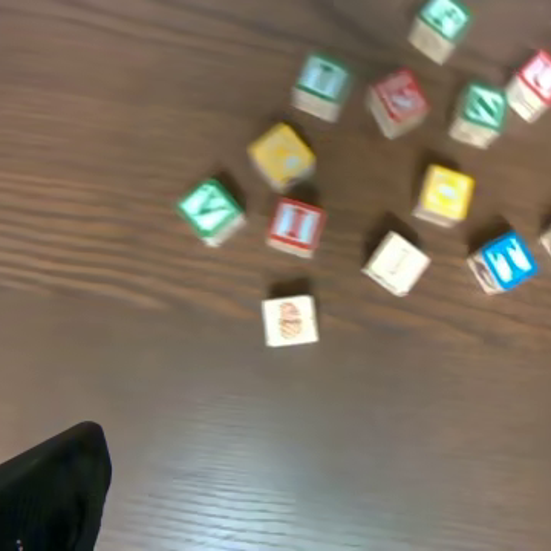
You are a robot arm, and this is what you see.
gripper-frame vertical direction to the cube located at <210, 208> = down
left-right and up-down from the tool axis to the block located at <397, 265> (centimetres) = right 3.3; down 6.6
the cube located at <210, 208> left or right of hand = left
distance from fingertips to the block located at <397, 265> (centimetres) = 24.0
